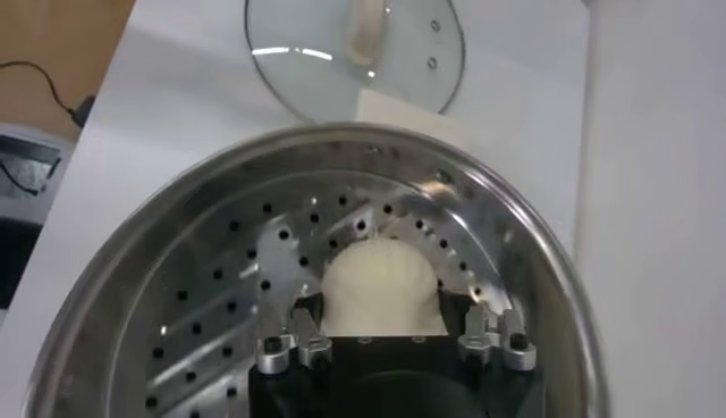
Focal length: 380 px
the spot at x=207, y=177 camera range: 0.188 m
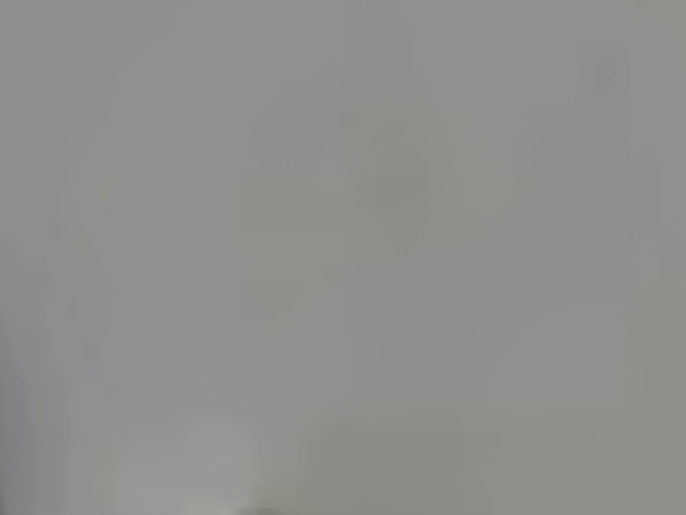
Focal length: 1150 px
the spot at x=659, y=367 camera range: 0.661 m
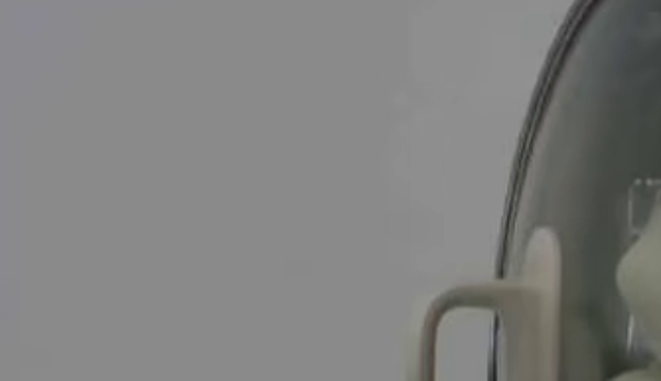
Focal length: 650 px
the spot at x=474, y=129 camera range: 0.524 m
